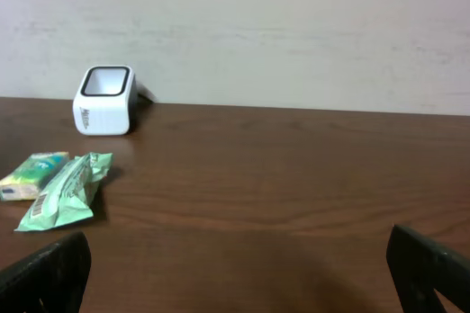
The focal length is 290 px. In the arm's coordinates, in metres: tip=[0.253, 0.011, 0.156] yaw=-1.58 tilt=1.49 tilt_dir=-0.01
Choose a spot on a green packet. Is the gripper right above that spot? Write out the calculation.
Green packet: at (60, 205)
Going straight down, the gripper lands: below the image
Gap right in the image ≈ -0.177 m
Gap up in the image ≈ 0.164 m
Image right, in the arm's axes = (cos(yaw), sin(yaw)) = (cos(-1.58), sin(-1.58)) = (-0.009, -1.000)
Image up, in the arm's axes = (-sin(yaw), cos(yaw)) = (1.000, -0.009)
Move = gap right × image right + gap up × image up = -0.177 × (-0.009, -1.000) + 0.164 × (1.000, -0.009) = (0.166, 0.176) m
Goal = tip + move = (0.253, 0.011) + (0.166, 0.176) = (0.419, 0.187) m
Length of the move = √(0.166² + 0.176²) = 0.242 m
Lined up (within 0.02 m)? 0.242 ≥ 0.02, so no
